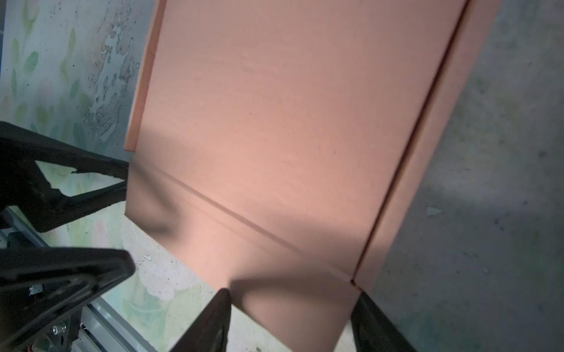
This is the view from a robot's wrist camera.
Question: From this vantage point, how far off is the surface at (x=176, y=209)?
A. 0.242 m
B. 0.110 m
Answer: B

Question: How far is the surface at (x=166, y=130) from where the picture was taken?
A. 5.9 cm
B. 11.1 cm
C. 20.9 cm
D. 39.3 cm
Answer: B

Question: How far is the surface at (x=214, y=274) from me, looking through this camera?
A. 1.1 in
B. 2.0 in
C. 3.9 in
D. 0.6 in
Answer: C

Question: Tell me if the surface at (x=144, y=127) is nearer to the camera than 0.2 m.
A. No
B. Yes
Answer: B

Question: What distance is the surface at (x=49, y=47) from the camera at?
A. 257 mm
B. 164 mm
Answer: A

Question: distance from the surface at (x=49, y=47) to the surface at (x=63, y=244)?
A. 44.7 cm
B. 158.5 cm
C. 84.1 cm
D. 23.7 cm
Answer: D

